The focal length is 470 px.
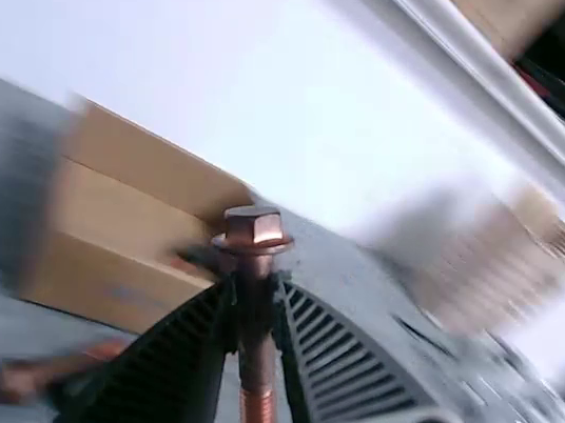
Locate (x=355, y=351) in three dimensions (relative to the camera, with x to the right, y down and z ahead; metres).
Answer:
(0.015, 0.029, 0.098)

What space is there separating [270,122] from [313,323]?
15.08 inches

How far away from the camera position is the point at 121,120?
34.0 cm

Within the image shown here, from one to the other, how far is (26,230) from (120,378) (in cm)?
22.6

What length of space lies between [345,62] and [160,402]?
0.417 metres

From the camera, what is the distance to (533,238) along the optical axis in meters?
0.531

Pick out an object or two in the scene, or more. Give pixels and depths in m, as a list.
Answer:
- bolt (256, 389): 0.122 m

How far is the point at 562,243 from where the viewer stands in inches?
23.32

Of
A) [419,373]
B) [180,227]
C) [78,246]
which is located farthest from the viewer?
[419,373]

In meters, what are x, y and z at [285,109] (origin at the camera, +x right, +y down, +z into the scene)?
(0.003, -0.100, 0.470)

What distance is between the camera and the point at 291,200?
1.774 feet

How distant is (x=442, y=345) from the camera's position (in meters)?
0.569

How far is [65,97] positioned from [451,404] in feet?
1.511

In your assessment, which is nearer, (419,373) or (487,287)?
(419,373)

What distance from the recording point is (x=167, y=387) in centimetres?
9.0

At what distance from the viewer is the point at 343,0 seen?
1.371 ft

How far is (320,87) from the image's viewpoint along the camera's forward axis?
1.525ft

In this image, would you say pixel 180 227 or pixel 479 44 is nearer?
pixel 180 227
